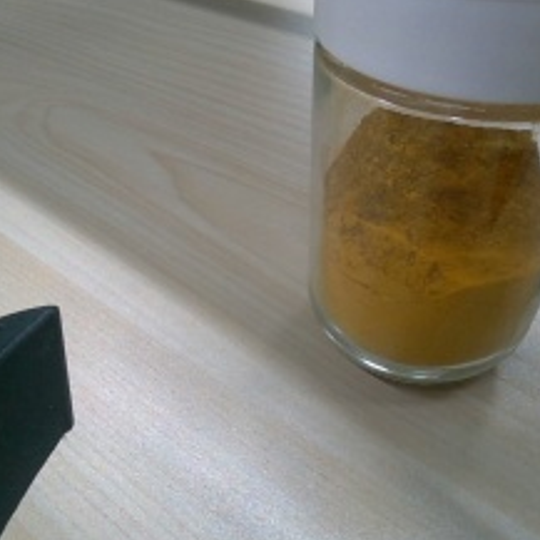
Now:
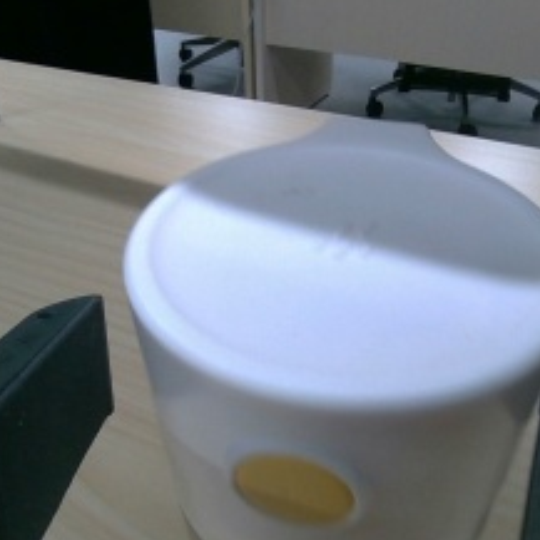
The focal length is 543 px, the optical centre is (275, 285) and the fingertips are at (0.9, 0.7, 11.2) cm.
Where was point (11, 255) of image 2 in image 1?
[127, 50]
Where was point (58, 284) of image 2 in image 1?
[174, 71]
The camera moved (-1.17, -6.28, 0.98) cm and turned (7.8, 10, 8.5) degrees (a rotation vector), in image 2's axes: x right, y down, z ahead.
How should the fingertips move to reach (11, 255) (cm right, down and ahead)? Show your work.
Match in image 1: (127, 50)
Lens distortion: small
With the camera's turn undone = (127, 50) rotated by (-7.8, -10, -8.5) degrees = (0, 152)
Parallax in y = 152 - 255 = -103 px
Pixels from centre = 152 - 285 = -133 px
Depth = (focal length * move down - pixels from centre * move ahead) / parallax = (543 * (-6.28) - (-133) * 0.98) / (-103) = (-3410.04 - (-130.34)) / (-103) = -3279.7 / (-103) = 31.8 cm
Right of the camera = (x - centre x) * depth / focal length = (11 - 275) * 31.8 / 543 = -15.5 cm
Down from the camera = (y - centre y) * depth / focal length = (255 - 285) * 31.8 / 543 = -1.8 cm
From the fingertips = (right, down, depth) - fingertips = (-15.5, -1.8, 31.8) - (0.9, 0.7, 11.2) = (-16.4, -2.5, 20.6) cm
Between the fingers? no
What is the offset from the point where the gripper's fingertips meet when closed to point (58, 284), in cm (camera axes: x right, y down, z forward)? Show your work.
Match in image 1: (174, 71)
Lens distortion: small
With the camera's turn undone = (174, 71) rotated by (-7.8, -10, -8.5) degrees = (52, 168)
Parallax in y = 168 - 284 = -116 px
Pixels from centre = 168 - 285 = -117 px
Depth = (focal length * move down - pixels from centre * move ahead) / parallax = (543 * (-6.28) - (-117) * 0.98) / (-116) = (-3410.04 - (-114.66)) / (-116) = -3295.38 / (-116) = 28.4 cm
Right of the camera = (x - centre x) * depth / focal length = (58 - 275) * 28.4 / 543 = -11.3 cm
Down from the camera = (y - centre y) * depth / focal length = (284 - 285) * 28.4 / 543 = -0.1 cm
From the fingertips = (right, down, depth) - fingertips = (-11.3, -0.1, 28.4) - (0.9, 0.7, 11.2) = (-12.2, -0.8, 17.2) cm
Between the fingers? no
